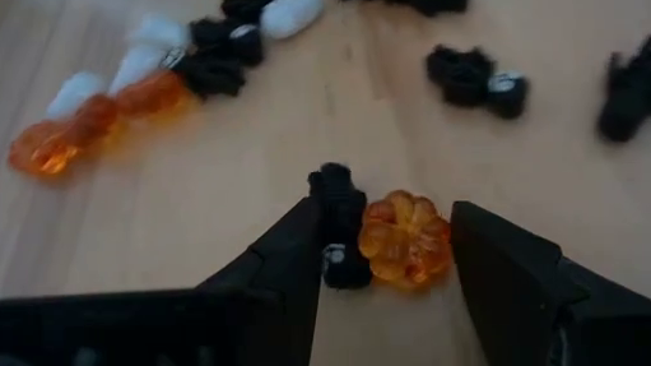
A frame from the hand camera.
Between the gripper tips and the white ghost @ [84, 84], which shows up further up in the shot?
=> In the shot, the white ghost @ [84, 84] appears further up.
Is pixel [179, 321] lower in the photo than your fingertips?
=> Yes.
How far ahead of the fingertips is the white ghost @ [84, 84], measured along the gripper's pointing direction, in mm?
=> Moving straight along its axis, the tool tip reaches the level of the white ghost @ [84, 84] after 63 millimeters.
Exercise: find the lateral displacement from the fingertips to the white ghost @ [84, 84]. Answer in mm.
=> Seen from the wrist camera, the white ghost @ [84, 84] is offset from the fingertips by 124 millimeters left.
